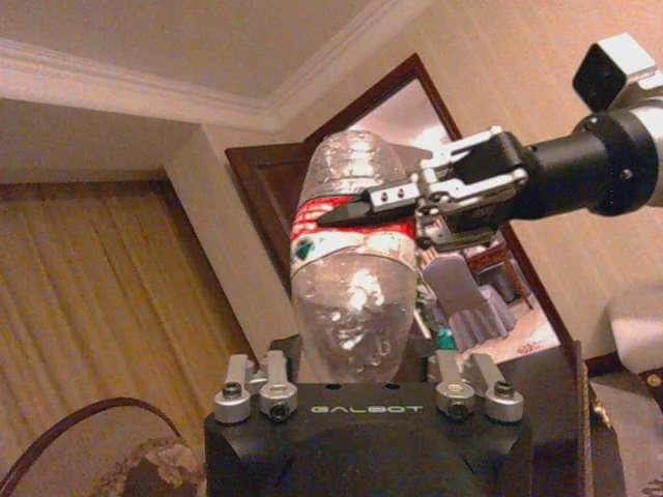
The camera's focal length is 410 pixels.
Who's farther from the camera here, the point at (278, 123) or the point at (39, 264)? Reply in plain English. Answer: That would be the point at (278, 123).
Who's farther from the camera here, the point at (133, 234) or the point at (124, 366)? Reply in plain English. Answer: That would be the point at (133, 234).
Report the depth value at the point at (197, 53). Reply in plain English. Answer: It's about 6.8 ft away.
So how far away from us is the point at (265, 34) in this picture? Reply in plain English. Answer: Around 7.1 ft.
